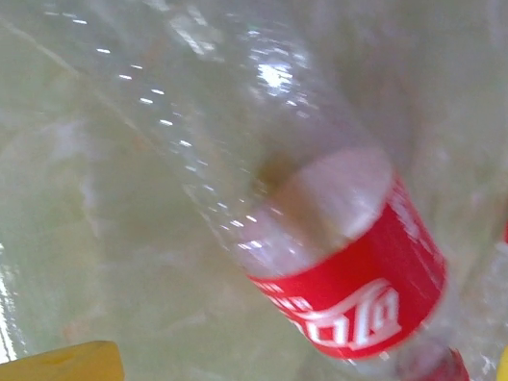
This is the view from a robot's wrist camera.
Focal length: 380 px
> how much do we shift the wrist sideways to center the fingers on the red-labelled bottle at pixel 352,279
Right 1.3 centimetres
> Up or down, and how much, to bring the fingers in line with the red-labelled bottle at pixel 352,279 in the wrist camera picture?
Up 0.4 centimetres
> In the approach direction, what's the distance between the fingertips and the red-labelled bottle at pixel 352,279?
1.9 centimetres
